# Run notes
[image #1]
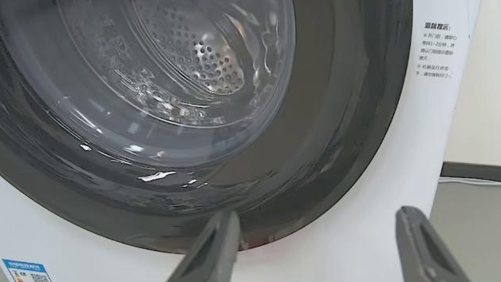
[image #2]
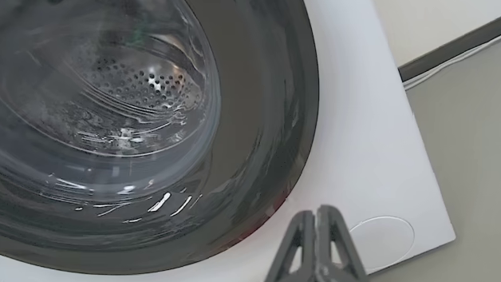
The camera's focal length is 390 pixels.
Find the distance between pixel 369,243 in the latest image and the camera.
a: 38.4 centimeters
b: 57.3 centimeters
b
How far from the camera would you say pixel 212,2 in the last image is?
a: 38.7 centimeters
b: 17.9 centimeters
a
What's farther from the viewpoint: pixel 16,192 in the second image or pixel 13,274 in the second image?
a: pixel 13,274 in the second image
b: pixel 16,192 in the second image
a
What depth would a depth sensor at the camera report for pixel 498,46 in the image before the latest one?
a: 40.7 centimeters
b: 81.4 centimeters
b
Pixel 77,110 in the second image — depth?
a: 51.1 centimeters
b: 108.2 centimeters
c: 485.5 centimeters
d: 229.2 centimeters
a
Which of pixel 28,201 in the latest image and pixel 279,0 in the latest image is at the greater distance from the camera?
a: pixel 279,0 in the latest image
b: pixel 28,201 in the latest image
b
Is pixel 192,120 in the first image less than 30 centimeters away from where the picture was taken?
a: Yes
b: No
b
